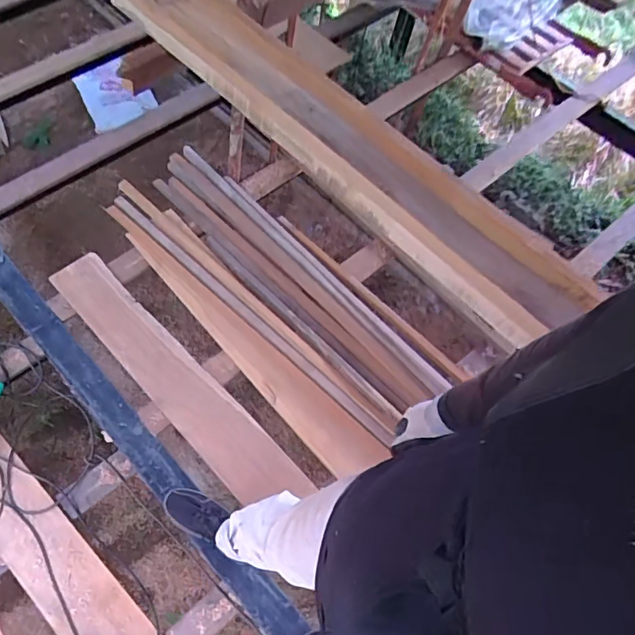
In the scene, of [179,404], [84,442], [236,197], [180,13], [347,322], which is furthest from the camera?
[84,442]

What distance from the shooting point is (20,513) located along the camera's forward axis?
125.6 cm

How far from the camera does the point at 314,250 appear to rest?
1.84 m

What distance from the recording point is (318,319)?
5.319ft

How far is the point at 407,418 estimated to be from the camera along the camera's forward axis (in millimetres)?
722

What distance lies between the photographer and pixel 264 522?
2.888 ft

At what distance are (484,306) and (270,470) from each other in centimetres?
75.9

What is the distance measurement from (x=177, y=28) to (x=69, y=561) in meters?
1.36

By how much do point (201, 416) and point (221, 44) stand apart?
929 millimetres

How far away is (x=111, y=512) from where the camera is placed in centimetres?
206.0

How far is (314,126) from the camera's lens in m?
1.02

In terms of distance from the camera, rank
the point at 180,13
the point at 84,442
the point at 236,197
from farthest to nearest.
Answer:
1. the point at 84,442
2. the point at 236,197
3. the point at 180,13

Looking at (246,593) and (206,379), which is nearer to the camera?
(246,593)

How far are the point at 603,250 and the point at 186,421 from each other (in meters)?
1.76

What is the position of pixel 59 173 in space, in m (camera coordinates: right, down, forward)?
(-1.026, -0.562, 1.920)

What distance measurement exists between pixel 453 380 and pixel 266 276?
70.7 centimetres

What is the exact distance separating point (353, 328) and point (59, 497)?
3.472 ft

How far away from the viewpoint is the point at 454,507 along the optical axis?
0.29m

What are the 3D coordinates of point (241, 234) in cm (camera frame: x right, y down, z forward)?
(-28.6, -28.9, 182.4)

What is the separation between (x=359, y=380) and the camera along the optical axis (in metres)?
1.54

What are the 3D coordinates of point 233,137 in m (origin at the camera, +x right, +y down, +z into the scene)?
(-0.305, -0.609, 1.793)

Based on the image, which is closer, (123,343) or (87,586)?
(87,586)

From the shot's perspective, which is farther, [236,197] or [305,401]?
[236,197]
